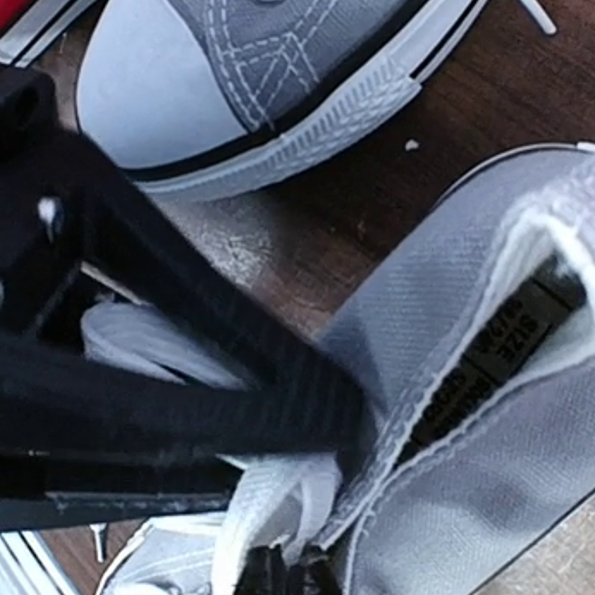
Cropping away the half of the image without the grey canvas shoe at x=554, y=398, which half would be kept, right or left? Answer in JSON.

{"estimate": "right"}

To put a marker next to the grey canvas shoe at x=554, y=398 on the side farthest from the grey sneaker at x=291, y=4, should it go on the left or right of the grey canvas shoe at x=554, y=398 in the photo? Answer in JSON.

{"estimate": "right"}

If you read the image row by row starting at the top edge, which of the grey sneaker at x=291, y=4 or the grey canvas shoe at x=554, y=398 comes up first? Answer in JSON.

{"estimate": "the grey sneaker"}

